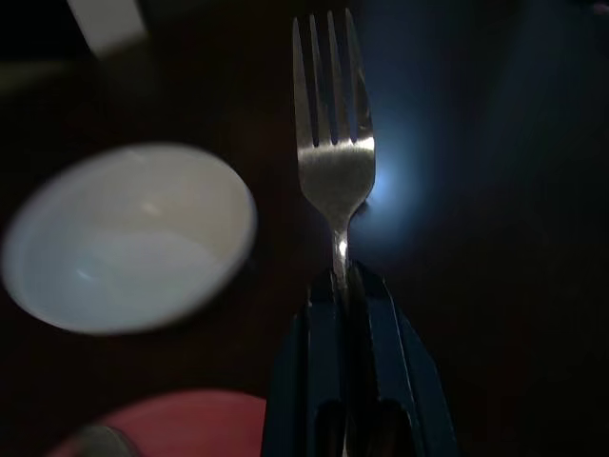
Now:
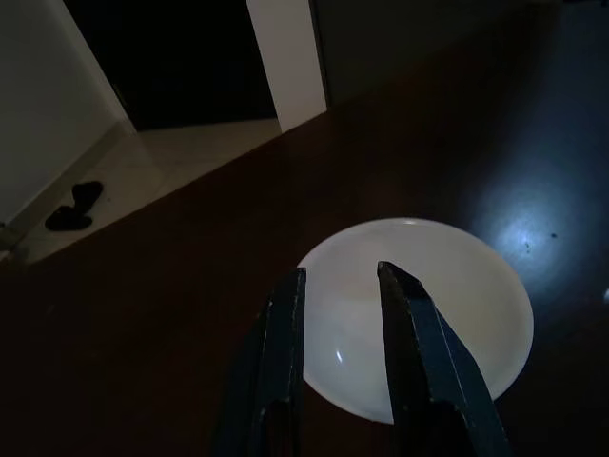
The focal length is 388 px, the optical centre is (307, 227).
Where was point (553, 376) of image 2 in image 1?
[258, 276]
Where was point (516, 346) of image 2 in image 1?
[222, 255]
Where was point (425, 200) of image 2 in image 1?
[185, 136]
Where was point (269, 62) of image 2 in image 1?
out of view
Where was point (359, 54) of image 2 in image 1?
out of view
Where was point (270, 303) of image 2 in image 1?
on the gripper
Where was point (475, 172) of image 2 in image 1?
[235, 109]
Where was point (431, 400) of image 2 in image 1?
on the gripper
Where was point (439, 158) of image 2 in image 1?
[206, 96]
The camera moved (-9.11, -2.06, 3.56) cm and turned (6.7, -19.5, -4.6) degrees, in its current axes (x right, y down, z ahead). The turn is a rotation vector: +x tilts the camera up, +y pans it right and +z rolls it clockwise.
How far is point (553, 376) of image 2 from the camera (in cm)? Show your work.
In image 1: (258, 276)
Lens distortion: small
With the camera's turn undone = (258, 276) rotated by (-6.7, 19.5, 4.6) degrees = (386, 326)
Parallax in x = 386 - 553 = -167 px
Pixels from centre = 386 - 307 = 79 px
Depth = (focal length · move right - pixels from centre · move ahead) / parallax = (388 · (-9.11) - 79 · 3.56) / (-167) = (-3534.68 - 281.24) / (-167) = -3815.92 / (-167) = 22.8 cm
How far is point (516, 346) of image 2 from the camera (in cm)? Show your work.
In image 1: (222, 255)
Lens distortion: small
With the camera's turn undone = (222, 255) rotated by (-6.7, 19.5, 4.6) degrees = (352, 299)
Parallax in x = 352 - 516 = -164 px
Pixels from centre = 352 - 307 = 45 px
Depth = (focal length · move right - pixels from centre · move ahead) / parallax = (388 · (-9.11) - 45 · 3.56) / (-164) = (-3534.68 - 160.2) / (-164) = -3694.88 / (-164) = 22.5 cm
